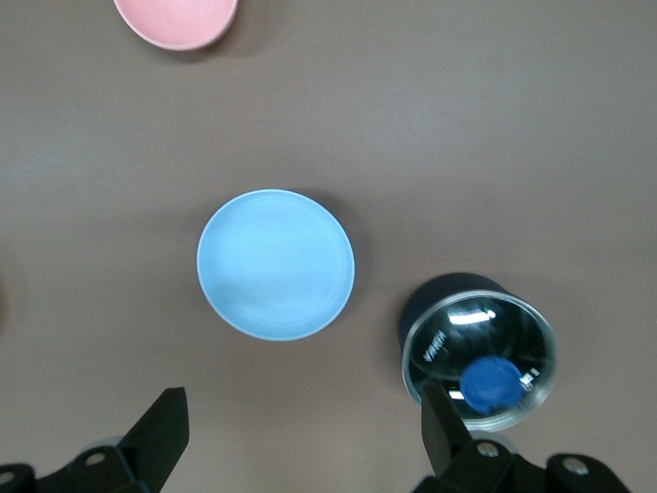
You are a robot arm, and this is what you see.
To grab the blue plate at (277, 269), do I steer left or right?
Pretty sure it's left.
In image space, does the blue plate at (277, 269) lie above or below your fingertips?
In the image, the blue plate at (277, 269) is above the fingertips.
